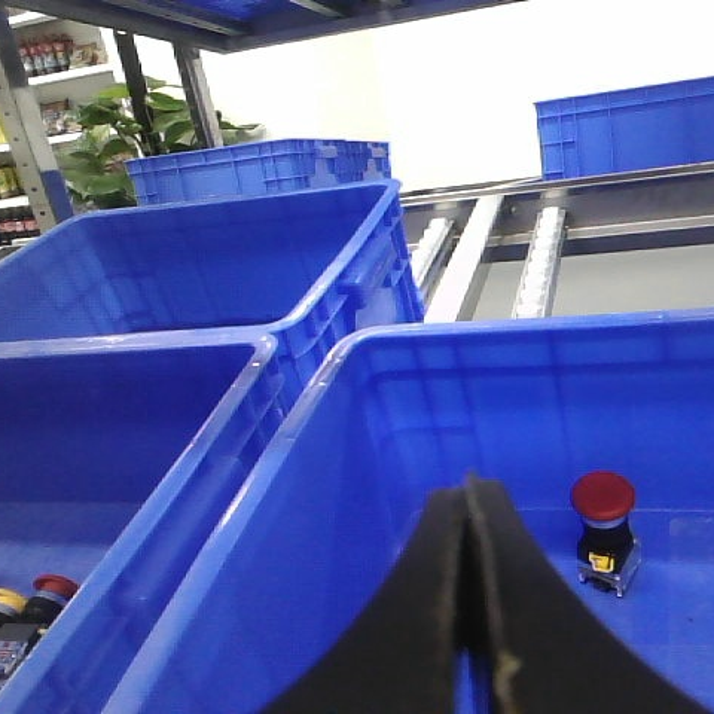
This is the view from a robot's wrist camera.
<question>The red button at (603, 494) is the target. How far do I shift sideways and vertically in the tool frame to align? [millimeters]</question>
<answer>Move the gripper 89 millimetres right and 171 millimetres down.</answer>
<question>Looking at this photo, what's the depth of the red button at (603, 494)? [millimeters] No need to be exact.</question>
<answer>I'd estimate 441 millimetres.</answer>
